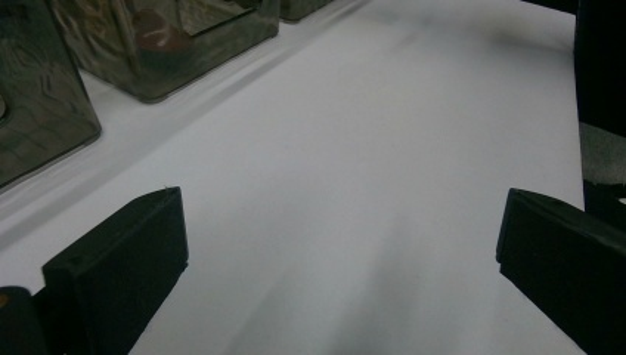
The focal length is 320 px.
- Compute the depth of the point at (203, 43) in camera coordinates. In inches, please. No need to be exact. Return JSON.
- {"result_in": 9}
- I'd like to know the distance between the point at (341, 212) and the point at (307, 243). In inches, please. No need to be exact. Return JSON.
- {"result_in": 1}
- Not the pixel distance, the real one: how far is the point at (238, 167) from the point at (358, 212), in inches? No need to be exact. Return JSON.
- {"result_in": 3}
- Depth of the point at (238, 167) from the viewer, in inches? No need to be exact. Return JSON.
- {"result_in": 7}
